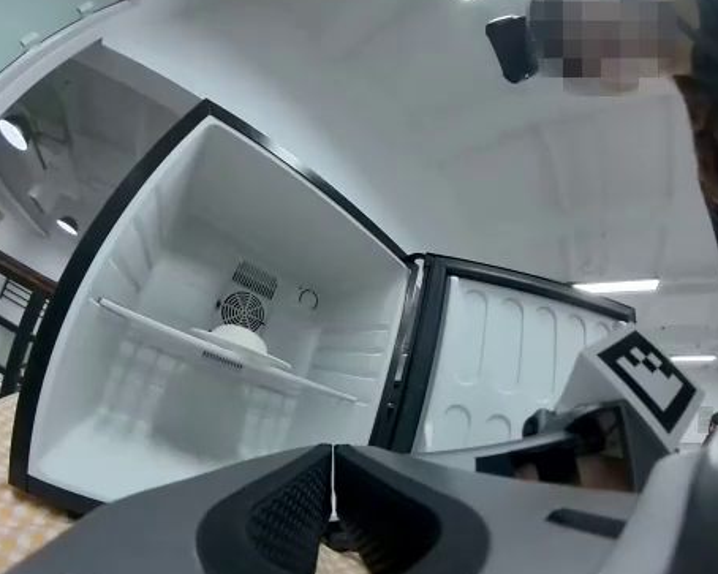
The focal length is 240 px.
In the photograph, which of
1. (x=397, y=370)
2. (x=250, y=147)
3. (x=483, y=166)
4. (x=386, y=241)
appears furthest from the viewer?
(x=483, y=166)

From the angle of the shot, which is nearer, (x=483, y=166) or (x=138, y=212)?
(x=138, y=212)

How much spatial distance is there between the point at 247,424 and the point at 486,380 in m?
0.411

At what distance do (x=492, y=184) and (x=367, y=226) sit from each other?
2207 millimetres

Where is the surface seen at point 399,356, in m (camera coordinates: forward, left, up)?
(0.346, -0.062, -0.102)

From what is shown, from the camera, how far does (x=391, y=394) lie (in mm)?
317

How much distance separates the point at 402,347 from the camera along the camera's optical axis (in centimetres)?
35.0

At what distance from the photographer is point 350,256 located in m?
0.420

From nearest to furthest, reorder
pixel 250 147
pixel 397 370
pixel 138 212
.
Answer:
1. pixel 138 212
2. pixel 250 147
3. pixel 397 370

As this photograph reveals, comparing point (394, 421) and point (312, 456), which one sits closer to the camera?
point (312, 456)

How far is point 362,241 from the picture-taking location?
381 mm

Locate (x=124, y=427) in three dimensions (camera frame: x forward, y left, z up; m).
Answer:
(0.219, 0.357, -0.203)

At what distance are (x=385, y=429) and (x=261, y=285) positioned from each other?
34.1 centimetres

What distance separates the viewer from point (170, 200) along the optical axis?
24.2 cm

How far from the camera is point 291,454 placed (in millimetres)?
80

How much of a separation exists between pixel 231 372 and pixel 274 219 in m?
0.279

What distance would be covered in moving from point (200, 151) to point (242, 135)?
0.057 meters

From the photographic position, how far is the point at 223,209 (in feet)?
1.181

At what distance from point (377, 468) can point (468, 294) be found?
34.3cm

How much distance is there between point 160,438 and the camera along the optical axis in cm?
25.2

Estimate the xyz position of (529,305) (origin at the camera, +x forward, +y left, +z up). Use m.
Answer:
(0.348, -0.270, -0.021)

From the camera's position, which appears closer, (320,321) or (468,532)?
(468,532)

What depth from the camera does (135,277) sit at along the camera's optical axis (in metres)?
0.236
